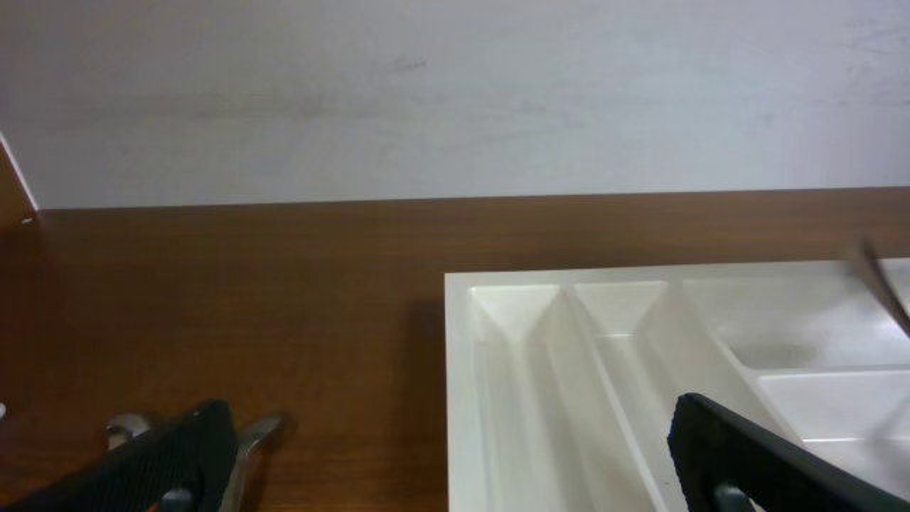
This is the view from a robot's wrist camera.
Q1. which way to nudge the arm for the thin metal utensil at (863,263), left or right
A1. right

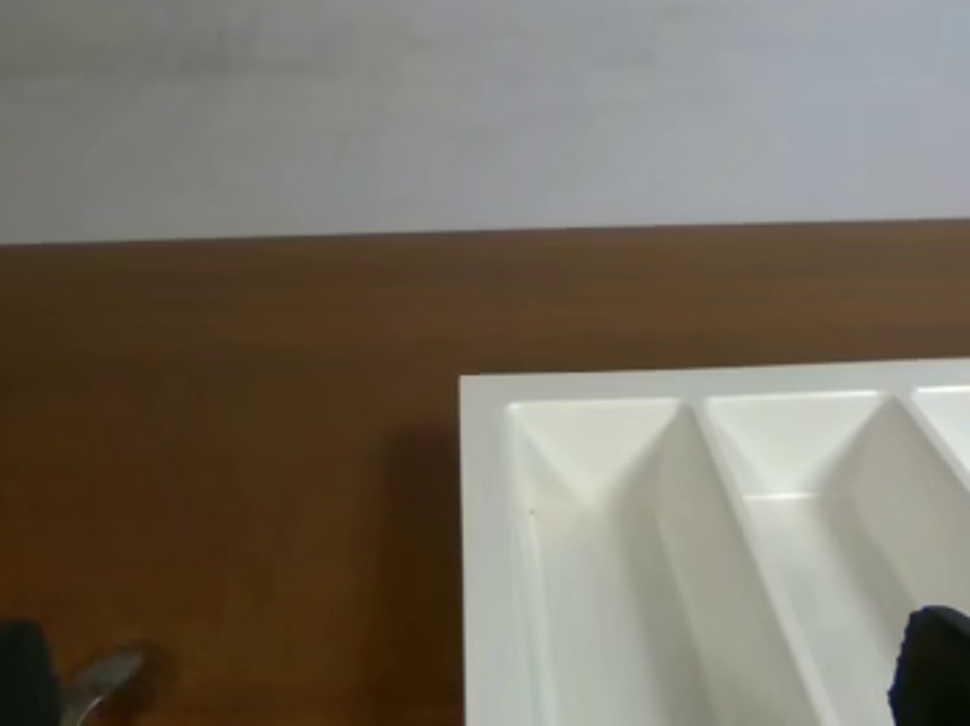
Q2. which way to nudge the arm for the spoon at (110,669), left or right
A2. left

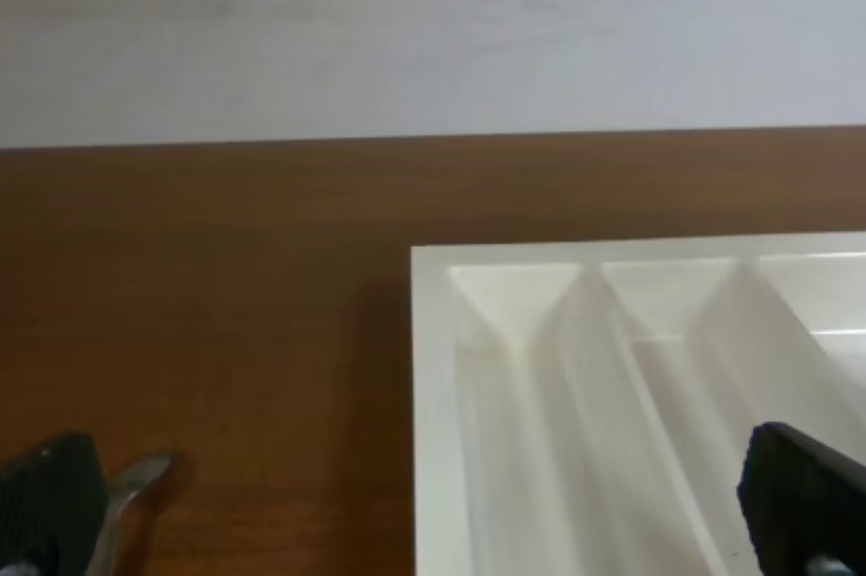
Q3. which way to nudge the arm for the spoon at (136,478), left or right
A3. left

